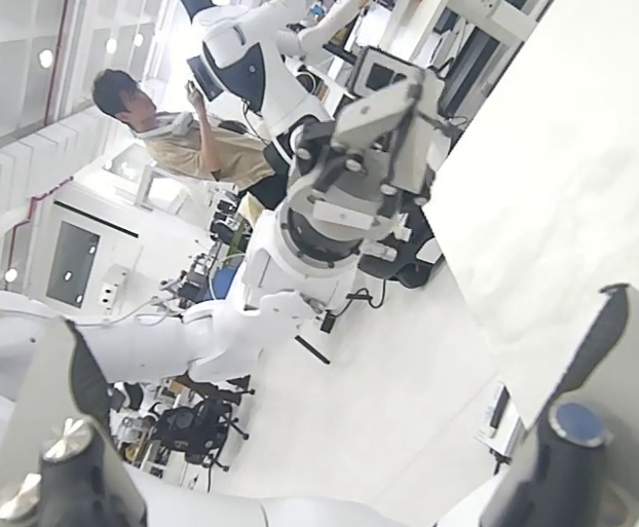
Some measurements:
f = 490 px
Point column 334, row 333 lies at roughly 323.8 centimeters from the camera.
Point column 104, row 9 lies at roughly 572.5 centimeters from the camera.
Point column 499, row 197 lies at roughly 49.2 centimeters from the camera.
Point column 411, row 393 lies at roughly 197.5 centimeters from the camera.
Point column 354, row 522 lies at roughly 44.8 centimeters from the camera.
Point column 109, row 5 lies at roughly 571.6 centimeters from the camera.
